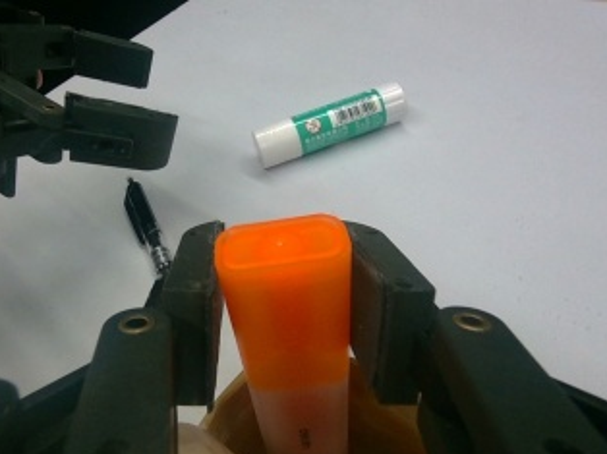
Pick the nearer of the glue stick at (362, 113) and the orange marker. Reply in plain English. Answer: Comparing the glue stick at (362, 113) with the orange marker, the nearer to the camera is the orange marker.
Set the gripper width for the glue stick at (362, 113): how wide is it? (Unit: centimeters) Reply in plain English. Answer: To fit around the glue stick at (362, 113), the fingers should spread 2 centimeters.
How long is the glue stick at (362, 113), measured along its longest visible side? (Unit: centimeters) Reply in plain English. Answer: The estimate for the length of the glue stick at (362, 113) is 10 centimeters.
Give me the range from the camera to the pen at (136, 205). (Unit: centimeters) Reply in plain English. Answer: The camera sees the pen at (136, 205) at a depth of 27 centimeters.
